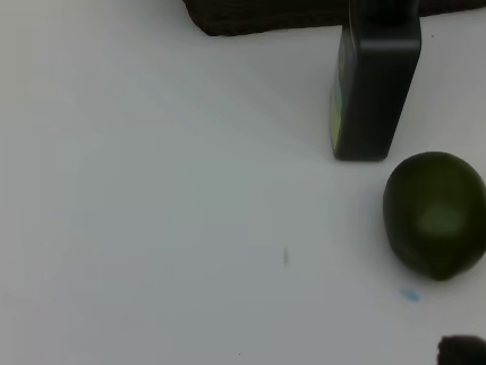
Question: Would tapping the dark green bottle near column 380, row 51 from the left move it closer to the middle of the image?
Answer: No

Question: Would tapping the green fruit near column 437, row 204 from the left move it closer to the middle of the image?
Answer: No

